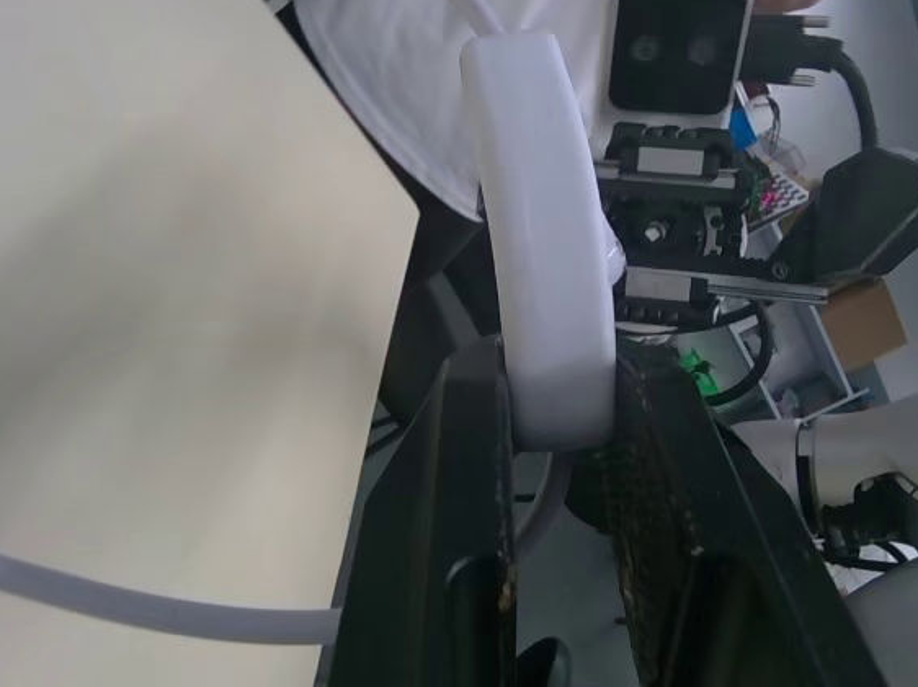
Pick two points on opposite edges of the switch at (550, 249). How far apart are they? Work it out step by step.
Physical size ≈ 6.1 cm
Edges: (518, 33), (580, 448)
Size in pixels = √((580 − 518)² + (448 − 33)²) = 420 px
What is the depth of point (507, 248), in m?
0.085
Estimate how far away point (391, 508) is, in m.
0.065
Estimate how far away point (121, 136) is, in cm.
34.7
